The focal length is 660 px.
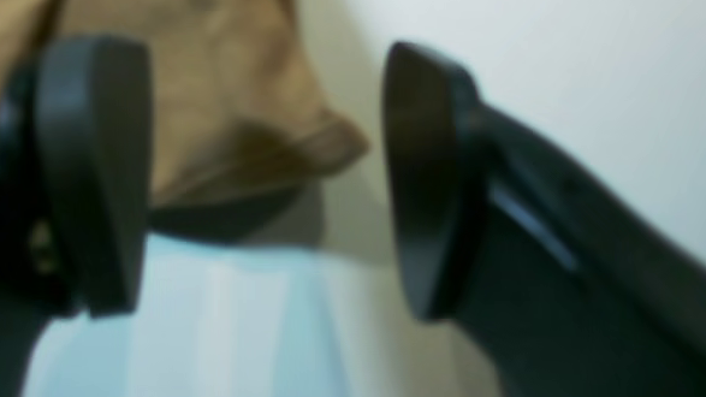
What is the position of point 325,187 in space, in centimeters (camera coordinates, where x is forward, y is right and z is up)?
(16.2, -0.7, 0.3)

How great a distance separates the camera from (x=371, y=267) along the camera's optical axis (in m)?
0.164

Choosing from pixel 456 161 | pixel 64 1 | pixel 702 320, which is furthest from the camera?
pixel 64 1

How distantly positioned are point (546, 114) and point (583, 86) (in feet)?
0.039

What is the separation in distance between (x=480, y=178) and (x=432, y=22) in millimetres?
90

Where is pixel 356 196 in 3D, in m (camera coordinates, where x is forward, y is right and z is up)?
(0.163, 0.000, 0.001)

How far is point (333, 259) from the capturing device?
16.3cm

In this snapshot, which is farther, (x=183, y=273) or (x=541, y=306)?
(x=183, y=273)

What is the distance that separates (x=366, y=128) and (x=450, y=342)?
0.055 metres

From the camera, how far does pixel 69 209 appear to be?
0.081m

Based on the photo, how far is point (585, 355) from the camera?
7.3 centimetres

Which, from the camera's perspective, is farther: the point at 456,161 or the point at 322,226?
the point at 322,226

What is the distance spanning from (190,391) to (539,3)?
0.422 feet

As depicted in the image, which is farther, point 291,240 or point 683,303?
point 291,240

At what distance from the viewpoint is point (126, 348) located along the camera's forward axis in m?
0.158

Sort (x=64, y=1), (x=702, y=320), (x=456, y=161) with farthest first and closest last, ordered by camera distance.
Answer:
1. (x=64, y=1)
2. (x=456, y=161)
3. (x=702, y=320)

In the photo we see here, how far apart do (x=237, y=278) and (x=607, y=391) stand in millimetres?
105

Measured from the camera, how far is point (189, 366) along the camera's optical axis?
0.523ft

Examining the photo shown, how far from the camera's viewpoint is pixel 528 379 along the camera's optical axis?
0.278 ft

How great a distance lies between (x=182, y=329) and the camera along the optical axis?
0.159 metres

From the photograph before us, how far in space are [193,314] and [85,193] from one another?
8.5 centimetres

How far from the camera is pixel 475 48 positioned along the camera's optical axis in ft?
0.549

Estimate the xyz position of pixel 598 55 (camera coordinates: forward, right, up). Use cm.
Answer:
(17.0, 6.0, 3.6)
